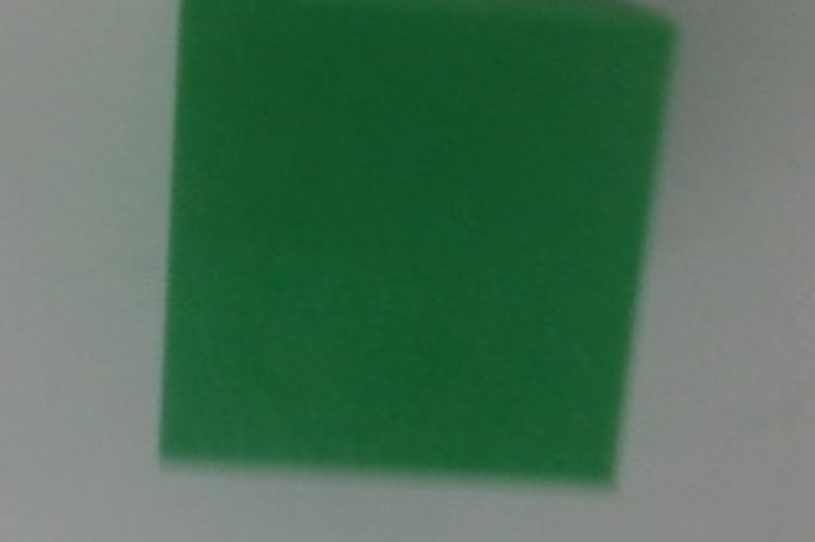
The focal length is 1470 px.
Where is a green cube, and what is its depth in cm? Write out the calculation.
Pixel: (417, 102)
Edges: (174, 202), (644, 230)
Span in pixels = √((644 − 174)² + (230 − 202)²) = 471 px
Real span ≈ 4.7 cm
Depth = focal length × real span / span in pixels = 1470 × 4.7 / 471 = 14.7 cm
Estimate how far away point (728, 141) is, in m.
0.199
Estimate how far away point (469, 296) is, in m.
0.147
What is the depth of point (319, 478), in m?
0.211
